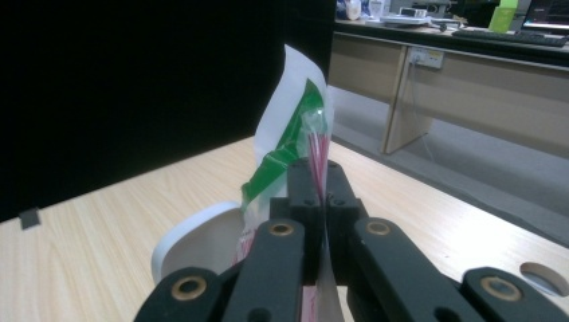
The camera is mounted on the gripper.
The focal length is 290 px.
Q: checking depth order, pixel (436, 63) or pixel (509, 231) nearer the camera? Answer in JSON.
A: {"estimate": "pixel (509, 231)"}
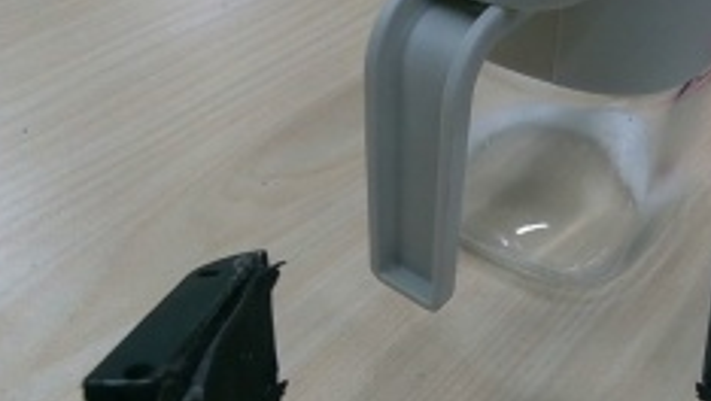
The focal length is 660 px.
Q: checking depth order, pixel (47, 314) or pixel (144, 89) nearer the camera? Answer in JSON.
A: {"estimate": "pixel (47, 314)"}
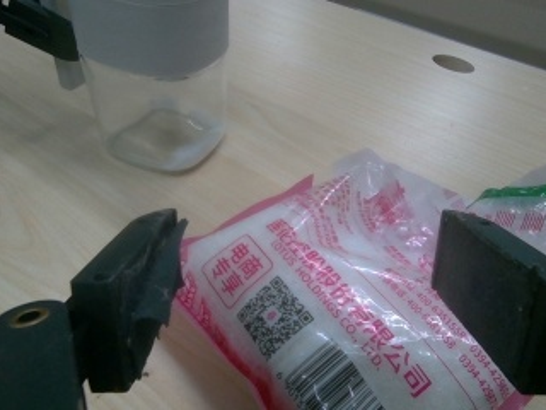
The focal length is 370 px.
Q: checking depth order, pixel (214, 366) or pixel (299, 52) nearer the camera? Answer in JSON.
A: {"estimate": "pixel (214, 366)"}
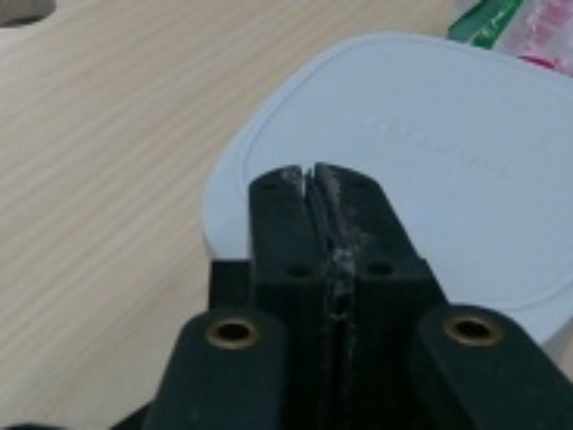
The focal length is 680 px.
Q: checking depth order, pixel (157, 148) or pixel (453, 194) nearer the camera? Answer in JSON.
A: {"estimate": "pixel (453, 194)"}
